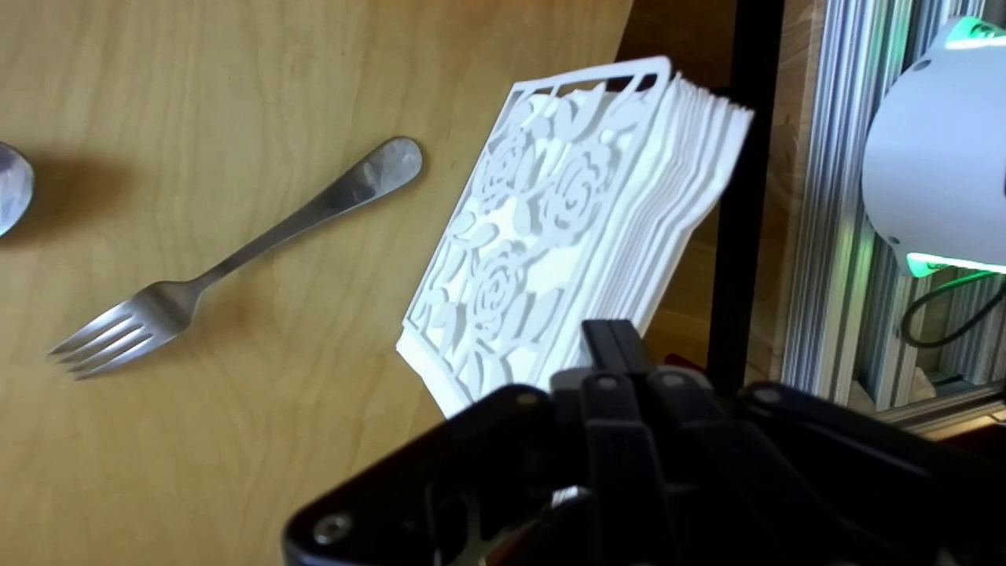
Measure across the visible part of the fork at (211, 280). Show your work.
Real size ≈ 20.5 cm
Opposite edges: (72, 365), (420, 154)
Size in pixels = √((420 − 72)² + (365 − 154)²) = 407 px
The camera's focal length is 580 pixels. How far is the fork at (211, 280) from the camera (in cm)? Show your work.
Distance = focal length × real size ÷ size in pixels = 580 × 20.5 ÷ 407 = 29.2 cm
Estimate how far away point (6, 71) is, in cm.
25.1
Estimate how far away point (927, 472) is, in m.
0.10
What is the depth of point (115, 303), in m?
0.29
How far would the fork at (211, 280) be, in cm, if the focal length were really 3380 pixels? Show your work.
Distance = focal length × real size ÷ size in pixels = 3380 × 20.5 ÷ 407 = 170.2 cm
